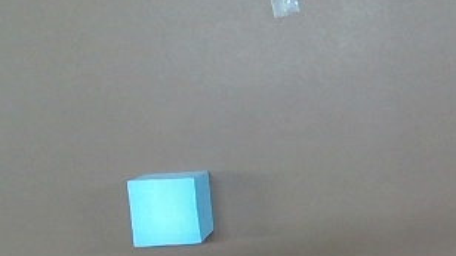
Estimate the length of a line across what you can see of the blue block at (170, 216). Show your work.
Actual span ≈ 6.4 cm
Edge pixels: (168, 173), (172, 245)
Span in the image = sqrt((172 - 168)^2 + (245 - 173)^2) = 72 px
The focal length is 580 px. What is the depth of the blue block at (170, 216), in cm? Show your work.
Distance = focal length * actual span / span in the image = 580 * 6.4 / 72 = 51.6 cm
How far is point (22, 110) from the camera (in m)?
0.547
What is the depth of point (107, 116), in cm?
54.6
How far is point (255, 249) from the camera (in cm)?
56.6
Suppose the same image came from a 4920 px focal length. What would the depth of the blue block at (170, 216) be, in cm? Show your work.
Distance = focal length * actual span / span in the image = 4920 * 6.4 / 72 = 437.3 cm
